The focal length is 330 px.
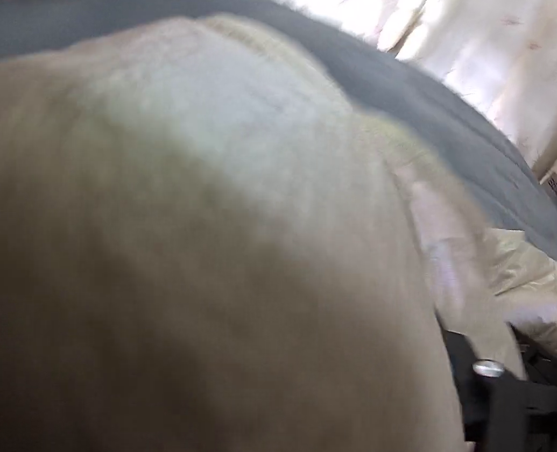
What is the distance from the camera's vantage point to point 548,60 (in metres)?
0.827

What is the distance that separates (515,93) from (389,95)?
0.910 m

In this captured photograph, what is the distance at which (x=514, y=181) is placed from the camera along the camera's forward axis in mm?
571

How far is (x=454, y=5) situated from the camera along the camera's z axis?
882 mm

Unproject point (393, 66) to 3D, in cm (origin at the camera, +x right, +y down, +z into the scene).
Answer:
(28.3, -41.7, 75.2)

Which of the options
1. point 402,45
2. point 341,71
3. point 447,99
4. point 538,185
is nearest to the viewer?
point 341,71

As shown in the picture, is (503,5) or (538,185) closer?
(538,185)

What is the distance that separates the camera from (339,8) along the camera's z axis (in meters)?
1.017

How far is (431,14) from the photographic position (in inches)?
37.62

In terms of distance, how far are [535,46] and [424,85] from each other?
0.659 meters

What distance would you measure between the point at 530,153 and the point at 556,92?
0.286 metres

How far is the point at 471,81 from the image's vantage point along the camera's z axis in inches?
41.16

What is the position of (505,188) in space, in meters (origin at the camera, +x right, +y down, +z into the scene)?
(0.418, -0.070, 0.510)

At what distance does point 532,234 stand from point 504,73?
0.927 meters

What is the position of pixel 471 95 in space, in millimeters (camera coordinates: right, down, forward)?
(743, -526, 1080)

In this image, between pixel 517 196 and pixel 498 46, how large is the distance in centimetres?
81.5

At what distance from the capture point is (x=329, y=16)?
1.046 meters

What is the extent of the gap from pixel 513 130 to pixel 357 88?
1.011m

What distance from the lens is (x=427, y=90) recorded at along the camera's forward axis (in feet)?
2.426

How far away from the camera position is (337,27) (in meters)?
0.797

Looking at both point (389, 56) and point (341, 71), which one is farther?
point (389, 56)

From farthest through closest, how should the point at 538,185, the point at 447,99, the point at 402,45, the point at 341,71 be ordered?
the point at 402,45, the point at 447,99, the point at 538,185, the point at 341,71
